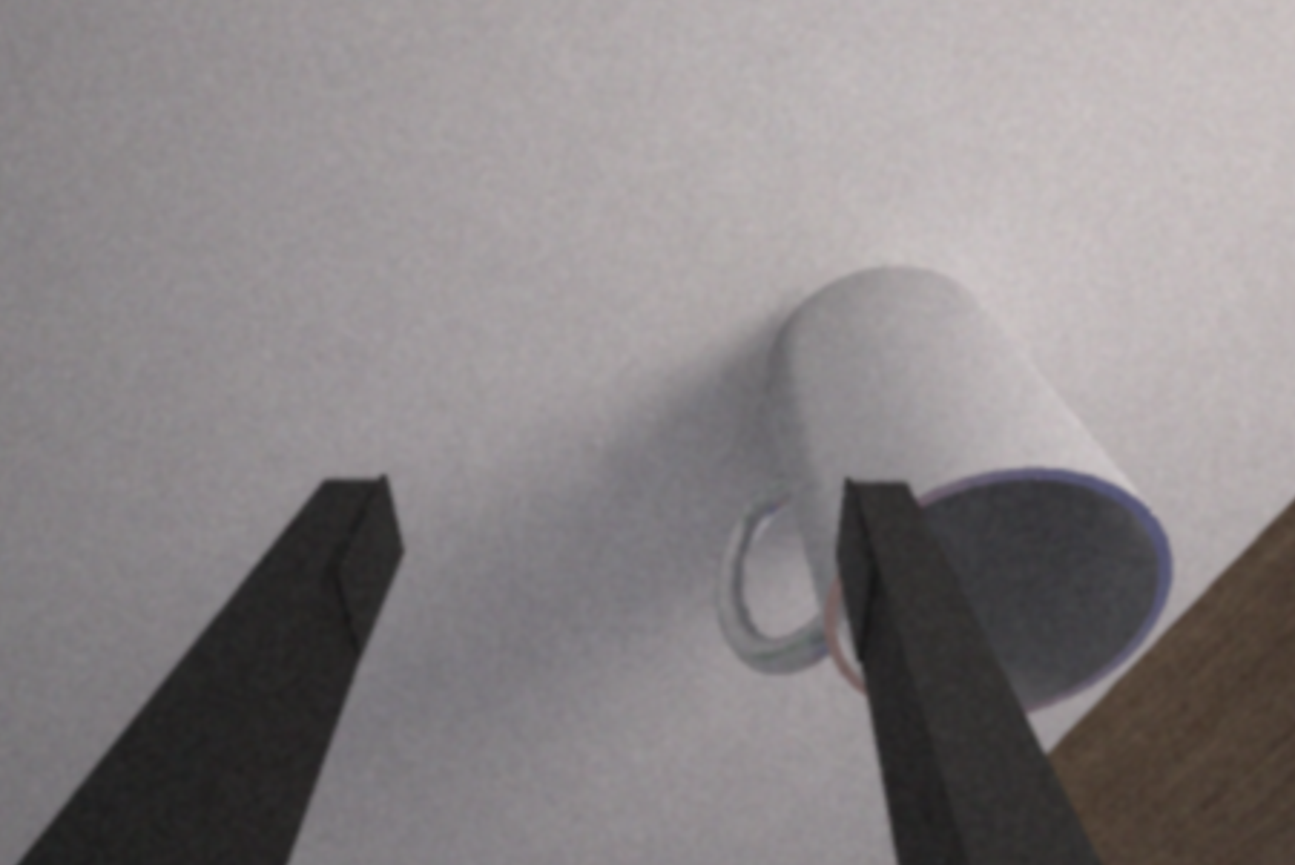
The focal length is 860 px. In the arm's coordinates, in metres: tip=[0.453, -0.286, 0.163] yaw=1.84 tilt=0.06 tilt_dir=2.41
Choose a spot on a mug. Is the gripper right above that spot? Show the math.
Mug: pixel (940, 429)
Going straight down, the gripper lands at: (629, 176)
Offset right in the picture ≈ 0.071 m
Offset up in the picture ≈ -0.032 m
Picture right, in the arm's axes = (cos(yaw), sin(yaw)) = (cos(1.84), sin(1.84)) = (-0.266, 0.964)
Picture up, in the arm's axes = (-sin(yaw), cos(yaw)) = (-0.964, -0.266)
Move = offset right × picture right + offset up × picture up = 0.071 × (-0.266, 0.964) + (-0.032) × (-0.964, -0.266) = (0.012, 0.077) m
Goal = tip + move = (0.453, -0.286) + (0.012, 0.077) = (0.465, -0.209) m
Length of the move = √(0.012² + 0.077²) = 0.078 m
Lined up (within 0.02 m)? 0.078 ≥ 0.02, so no
